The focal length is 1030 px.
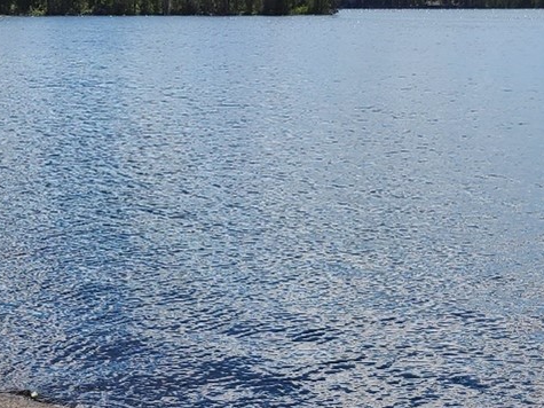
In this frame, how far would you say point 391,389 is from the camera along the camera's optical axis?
1748cm

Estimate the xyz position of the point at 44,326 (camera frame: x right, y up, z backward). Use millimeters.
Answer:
(-4365, -2375, -19486)

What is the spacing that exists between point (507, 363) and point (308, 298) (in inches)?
176

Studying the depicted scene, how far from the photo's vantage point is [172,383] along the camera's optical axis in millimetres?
17048

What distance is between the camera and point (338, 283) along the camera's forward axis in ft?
76.9

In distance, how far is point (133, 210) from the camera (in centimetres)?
2988

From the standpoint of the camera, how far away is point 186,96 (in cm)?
6436

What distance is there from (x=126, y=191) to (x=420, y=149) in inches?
612

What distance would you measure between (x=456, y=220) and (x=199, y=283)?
1024 cm

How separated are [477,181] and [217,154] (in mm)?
10104

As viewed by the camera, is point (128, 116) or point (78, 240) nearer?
point (78, 240)

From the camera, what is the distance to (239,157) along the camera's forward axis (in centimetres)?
4063

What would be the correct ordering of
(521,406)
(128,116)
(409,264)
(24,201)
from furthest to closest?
(128,116) → (24,201) → (409,264) → (521,406)

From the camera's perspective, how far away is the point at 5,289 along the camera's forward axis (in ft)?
70.6

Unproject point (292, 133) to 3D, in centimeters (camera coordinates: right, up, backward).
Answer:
(85, 324, -4815)

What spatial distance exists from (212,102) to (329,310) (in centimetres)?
4131

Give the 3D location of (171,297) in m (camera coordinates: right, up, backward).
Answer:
(-2.12, -1.96, -21.67)

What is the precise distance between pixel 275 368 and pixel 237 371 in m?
0.68

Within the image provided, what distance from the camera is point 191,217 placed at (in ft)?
96.4

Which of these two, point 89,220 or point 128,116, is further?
point 128,116

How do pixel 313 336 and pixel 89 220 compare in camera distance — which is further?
pixel 89 220

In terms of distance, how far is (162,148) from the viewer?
42.1 metres

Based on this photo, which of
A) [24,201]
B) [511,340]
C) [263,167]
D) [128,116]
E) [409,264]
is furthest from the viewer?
[128,116]
